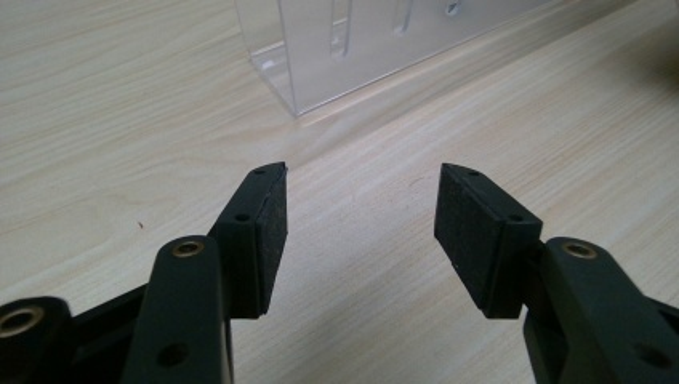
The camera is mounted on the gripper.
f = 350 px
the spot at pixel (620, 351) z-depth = 5 cm
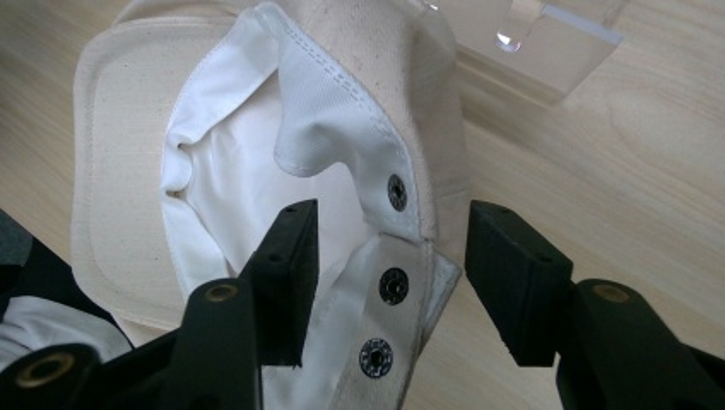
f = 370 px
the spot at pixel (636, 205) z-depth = 17 cm
